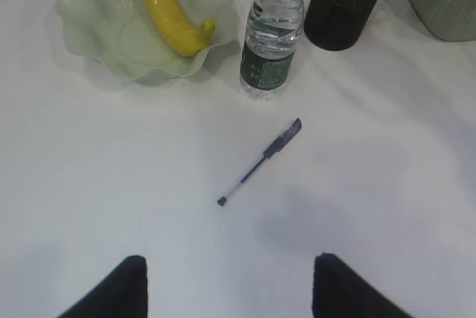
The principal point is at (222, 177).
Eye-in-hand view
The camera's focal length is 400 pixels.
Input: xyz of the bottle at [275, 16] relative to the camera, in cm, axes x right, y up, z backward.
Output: (5.3, 16.1, -40.1)
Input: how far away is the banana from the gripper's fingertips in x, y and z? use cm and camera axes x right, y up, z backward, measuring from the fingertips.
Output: (-4.8, 20.1, -36.7)
